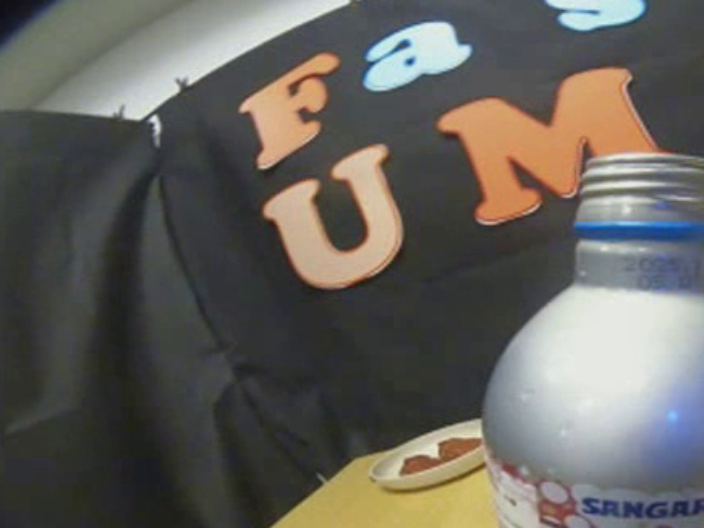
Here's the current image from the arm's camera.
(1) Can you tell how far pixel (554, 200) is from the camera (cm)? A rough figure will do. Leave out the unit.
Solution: 72
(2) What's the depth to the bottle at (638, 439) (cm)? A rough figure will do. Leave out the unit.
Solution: 6
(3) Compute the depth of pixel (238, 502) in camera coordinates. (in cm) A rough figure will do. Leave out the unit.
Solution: 91
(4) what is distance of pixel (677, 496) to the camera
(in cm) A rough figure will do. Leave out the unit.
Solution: 6
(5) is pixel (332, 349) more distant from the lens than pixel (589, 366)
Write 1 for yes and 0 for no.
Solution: 1
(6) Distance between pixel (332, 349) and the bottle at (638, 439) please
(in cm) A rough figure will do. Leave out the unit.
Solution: 87
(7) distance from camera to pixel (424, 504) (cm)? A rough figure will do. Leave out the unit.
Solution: 49
